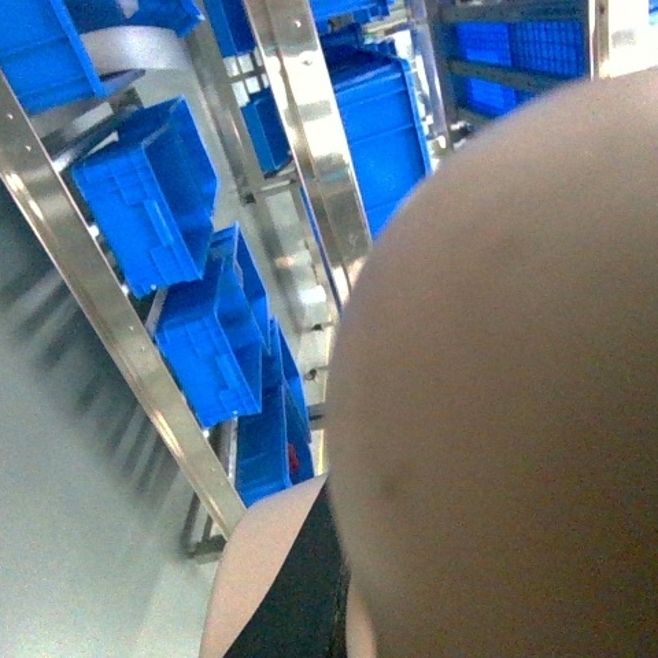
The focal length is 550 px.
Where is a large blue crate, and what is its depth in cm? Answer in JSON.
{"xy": [373, 82], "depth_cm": 98.8}
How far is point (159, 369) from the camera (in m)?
1.299
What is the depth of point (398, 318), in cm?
6.4
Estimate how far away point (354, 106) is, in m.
1.006
